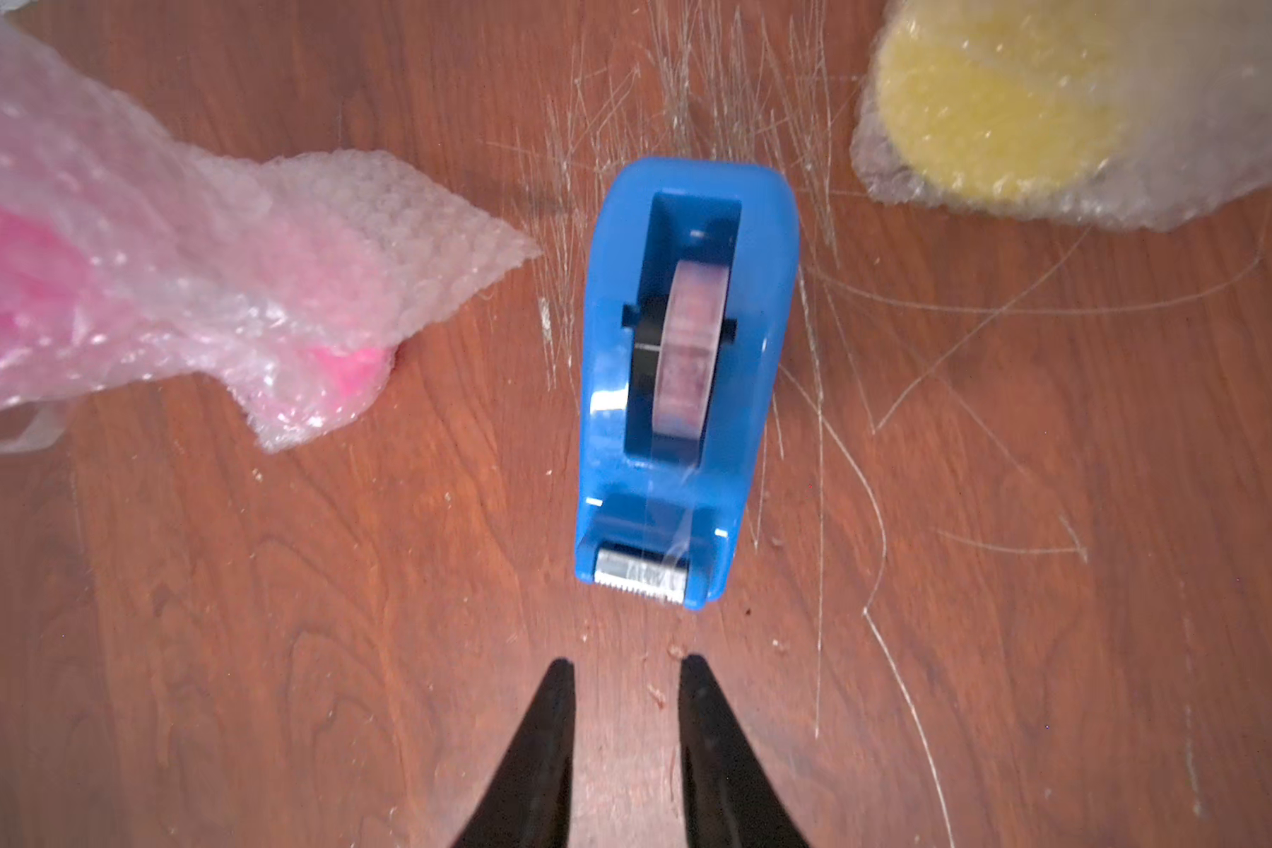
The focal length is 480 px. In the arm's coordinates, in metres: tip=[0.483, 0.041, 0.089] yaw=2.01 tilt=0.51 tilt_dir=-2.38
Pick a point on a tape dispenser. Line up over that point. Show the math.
Tape dispenser: pixel (688, 367)
Going straight down, the gripper lands at: (671, 573)
Offset right in the picture: about 0.009 m
Offset up in the picture: about 0.062 m
Picture right, in the arm's axes = (cos(yaw), sin(yaw)) = (cos(2.01), sin(2.01)) = (-0.425, 0.905)
Picture up, in the arm's axes = (-sin(yaw), cos(yaw)) = (-0.905, -0.425)
Move = offset right * picture right + offset up * picture up = 0.009 * (-0.425, 0.905) + 0.062 * (-0.905, -0.425) = (-0.060, -0.018) m
Goal = tip + move = (0.483, 0.041) + (-0.060, -0.018) = (0.423, 0.023) m
Length of the move = sqrt((-0.060)^2 + (-0.018)^2) = 0.063 m
Lined up before moving (within 0.02 m)? 0.063 >= 0.02, so no
